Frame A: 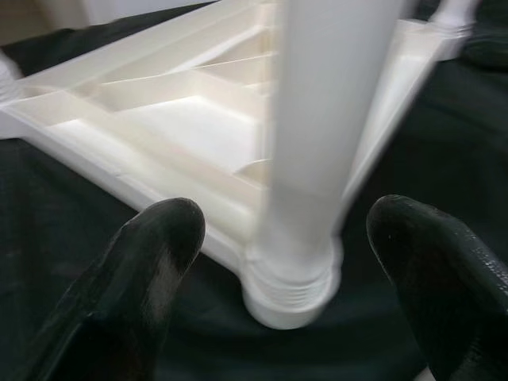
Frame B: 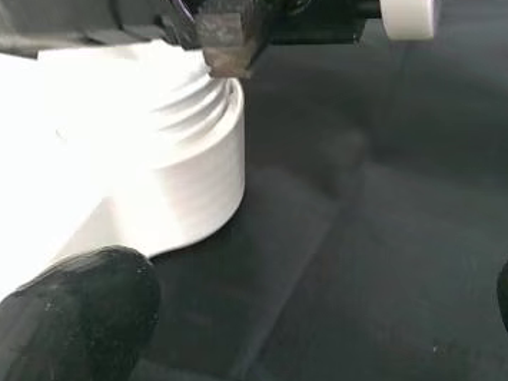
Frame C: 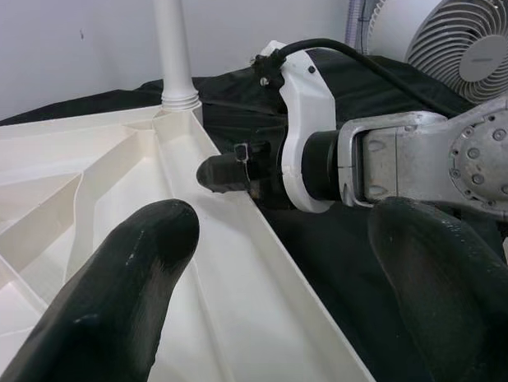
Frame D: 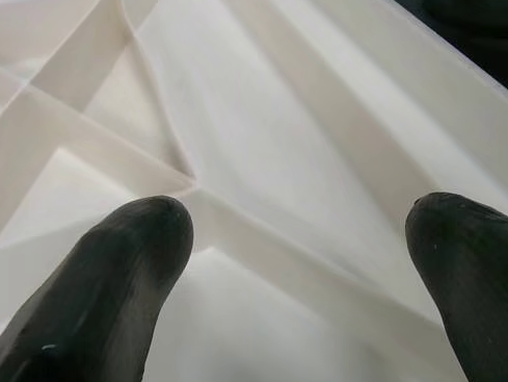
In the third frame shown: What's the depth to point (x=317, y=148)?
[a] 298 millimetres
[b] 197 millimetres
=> b
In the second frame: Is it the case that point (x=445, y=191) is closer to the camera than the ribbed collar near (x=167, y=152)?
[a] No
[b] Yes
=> a
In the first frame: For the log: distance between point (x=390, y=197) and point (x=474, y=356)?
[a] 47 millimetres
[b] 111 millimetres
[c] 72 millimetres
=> a
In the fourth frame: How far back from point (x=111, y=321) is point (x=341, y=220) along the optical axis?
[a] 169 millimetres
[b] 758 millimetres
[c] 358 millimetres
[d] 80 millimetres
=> d
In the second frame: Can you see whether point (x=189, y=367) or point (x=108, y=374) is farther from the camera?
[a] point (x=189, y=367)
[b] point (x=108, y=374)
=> a
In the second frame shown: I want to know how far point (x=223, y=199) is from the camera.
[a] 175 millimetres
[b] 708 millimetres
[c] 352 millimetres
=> a
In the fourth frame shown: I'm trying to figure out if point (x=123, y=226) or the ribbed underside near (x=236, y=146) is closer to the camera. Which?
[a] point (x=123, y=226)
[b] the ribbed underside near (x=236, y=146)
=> a
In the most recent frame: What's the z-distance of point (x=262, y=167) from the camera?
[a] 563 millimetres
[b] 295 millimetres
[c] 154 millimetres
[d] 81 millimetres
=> c
